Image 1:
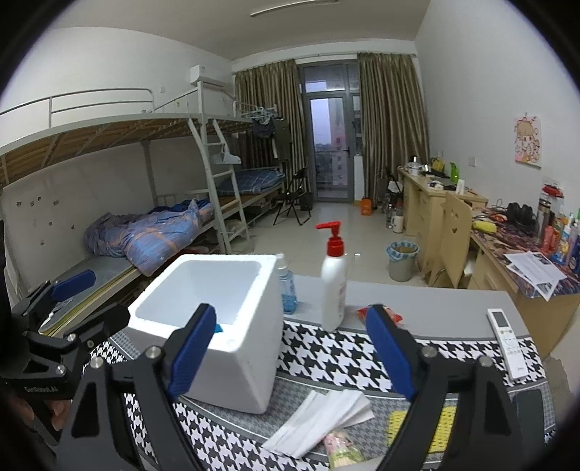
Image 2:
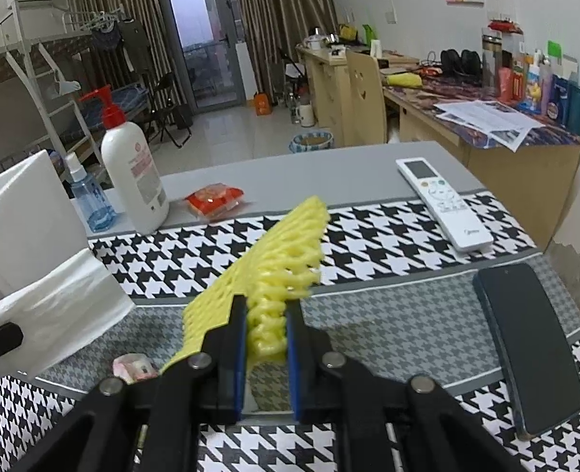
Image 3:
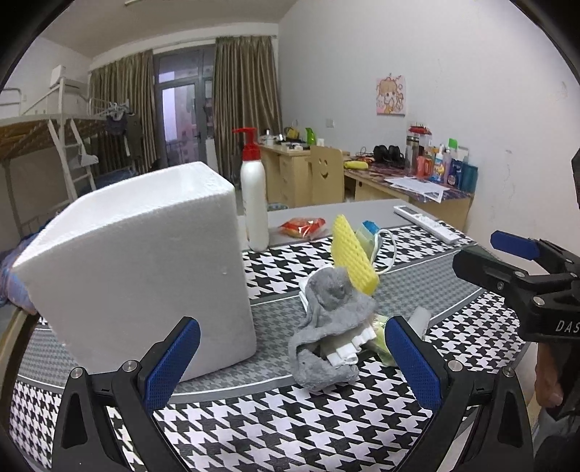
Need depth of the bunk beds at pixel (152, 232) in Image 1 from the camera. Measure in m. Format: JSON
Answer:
{"result_m": 1.32}
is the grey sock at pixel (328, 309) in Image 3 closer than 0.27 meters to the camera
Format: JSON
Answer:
{"result": true}
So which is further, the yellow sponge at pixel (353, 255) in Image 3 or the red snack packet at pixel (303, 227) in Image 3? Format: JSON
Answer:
{"result": "red snack packet"}
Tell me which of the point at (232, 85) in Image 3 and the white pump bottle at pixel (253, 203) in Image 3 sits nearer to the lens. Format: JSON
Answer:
{"result": "white pump bottle at pixel (253, 203) in Image 3"}
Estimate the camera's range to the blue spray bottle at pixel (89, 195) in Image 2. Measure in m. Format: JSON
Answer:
{"result_m": 0.35}
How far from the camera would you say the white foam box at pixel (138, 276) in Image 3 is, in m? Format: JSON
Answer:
{"result_m": 0.11}
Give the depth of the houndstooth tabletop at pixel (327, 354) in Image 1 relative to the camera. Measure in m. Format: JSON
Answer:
{"result_m": 0.34}
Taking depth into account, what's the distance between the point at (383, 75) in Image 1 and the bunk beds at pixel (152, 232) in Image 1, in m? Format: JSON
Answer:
{"result_m": 3.83}
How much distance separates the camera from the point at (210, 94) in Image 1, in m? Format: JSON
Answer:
{"result_m": 2.89}
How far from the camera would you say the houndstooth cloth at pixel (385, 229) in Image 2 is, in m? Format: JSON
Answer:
{"result_m": 0.31}
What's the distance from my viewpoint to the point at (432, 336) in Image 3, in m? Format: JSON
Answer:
{"result_m": 0.21}
